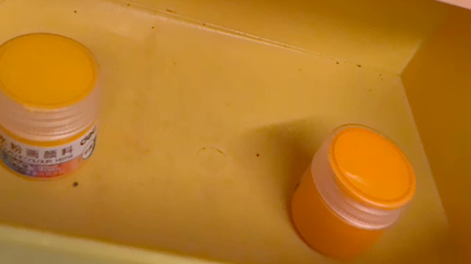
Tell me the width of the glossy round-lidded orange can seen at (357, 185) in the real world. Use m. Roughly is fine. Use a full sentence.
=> The breadth of the glossy round-lidded orange can seen at (357, 185) is about 0.03 m.
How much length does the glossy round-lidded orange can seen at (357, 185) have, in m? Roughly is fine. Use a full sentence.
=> Measured along its longest side, the glossy round-lidded orange can seen at (357, 185) is about 0.04 m.
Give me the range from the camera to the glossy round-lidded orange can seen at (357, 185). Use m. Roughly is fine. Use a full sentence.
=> From where the picture was taken, the glossy round-lidded orange can seen at (357, 185) is about 0.14 m away.
